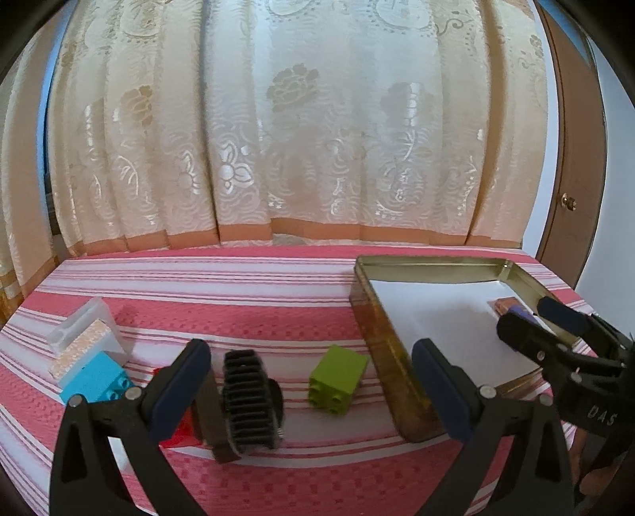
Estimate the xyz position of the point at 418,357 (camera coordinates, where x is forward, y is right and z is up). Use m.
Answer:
(0.099, 0.050, -0.040)

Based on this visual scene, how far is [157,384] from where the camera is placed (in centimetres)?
6.9

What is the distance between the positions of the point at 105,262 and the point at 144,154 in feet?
0.68

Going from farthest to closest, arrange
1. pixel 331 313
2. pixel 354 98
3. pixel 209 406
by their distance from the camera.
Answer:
pixel 354 98 → pixel 331 313 → pixel 209 406

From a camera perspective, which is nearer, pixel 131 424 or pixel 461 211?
pixel 131 424

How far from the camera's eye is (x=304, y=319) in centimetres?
25.2

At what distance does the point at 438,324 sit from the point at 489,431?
8.50 inches

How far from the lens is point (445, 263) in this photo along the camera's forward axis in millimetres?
299

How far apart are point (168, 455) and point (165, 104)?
41.0cm

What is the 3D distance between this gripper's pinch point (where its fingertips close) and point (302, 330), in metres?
0.11

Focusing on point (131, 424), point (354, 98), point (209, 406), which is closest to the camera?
point (131, 424)

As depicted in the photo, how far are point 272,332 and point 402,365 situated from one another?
0.430 ft

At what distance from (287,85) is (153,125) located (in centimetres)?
21.8

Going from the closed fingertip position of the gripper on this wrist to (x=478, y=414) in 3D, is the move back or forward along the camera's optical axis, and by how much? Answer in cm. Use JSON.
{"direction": "back", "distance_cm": 7.6}

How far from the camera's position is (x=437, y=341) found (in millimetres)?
217

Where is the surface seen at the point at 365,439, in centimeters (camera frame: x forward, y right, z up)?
(13.8, 3.9, -11.8)

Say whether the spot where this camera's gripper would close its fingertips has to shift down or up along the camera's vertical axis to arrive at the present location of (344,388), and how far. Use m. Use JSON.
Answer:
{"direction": "down", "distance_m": 0.042}

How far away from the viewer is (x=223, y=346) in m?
0.21

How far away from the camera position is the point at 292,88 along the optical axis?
0.29 m

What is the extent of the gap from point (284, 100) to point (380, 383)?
0.40 m

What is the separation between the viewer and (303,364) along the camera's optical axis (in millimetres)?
200

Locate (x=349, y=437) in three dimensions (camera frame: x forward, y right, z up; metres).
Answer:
(0.140, 0.027, -0.116)

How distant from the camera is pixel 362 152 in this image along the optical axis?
14.11 inches

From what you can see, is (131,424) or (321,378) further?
(321,378)

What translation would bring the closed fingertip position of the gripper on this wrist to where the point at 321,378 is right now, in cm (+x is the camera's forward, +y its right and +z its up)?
(2.2, 0.8, -3.7)

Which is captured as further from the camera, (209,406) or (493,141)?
(493,141)

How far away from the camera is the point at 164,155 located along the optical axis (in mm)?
290
